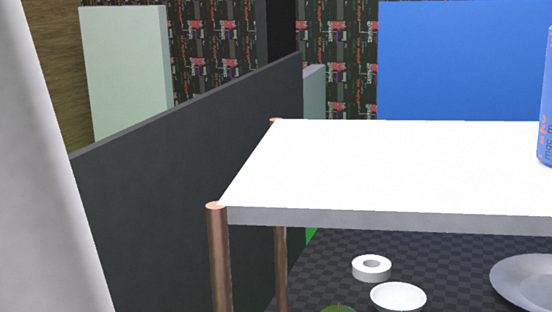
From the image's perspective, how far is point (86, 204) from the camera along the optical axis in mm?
921

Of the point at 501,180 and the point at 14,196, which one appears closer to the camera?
the point at 14,196

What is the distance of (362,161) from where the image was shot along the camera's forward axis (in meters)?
0.62

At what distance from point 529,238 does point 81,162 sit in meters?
0.84

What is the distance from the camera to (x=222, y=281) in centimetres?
52.5

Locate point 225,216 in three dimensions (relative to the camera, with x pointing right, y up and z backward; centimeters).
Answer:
(-4.4, -5.2, -51.1)

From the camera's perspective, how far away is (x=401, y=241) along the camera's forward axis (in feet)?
3.82

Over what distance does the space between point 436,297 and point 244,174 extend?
0.52m

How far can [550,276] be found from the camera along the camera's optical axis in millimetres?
1004

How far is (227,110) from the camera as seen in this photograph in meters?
1.42

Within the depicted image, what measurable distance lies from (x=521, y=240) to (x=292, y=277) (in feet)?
1.51

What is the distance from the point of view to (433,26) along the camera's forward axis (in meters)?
1.81

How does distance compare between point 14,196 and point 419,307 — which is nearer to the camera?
point 14,196

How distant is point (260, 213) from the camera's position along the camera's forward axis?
50.9 centimetres

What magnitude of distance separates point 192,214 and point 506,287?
0.64 metres

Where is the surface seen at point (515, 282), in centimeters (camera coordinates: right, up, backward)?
(39.6, -20.9, -98.5)
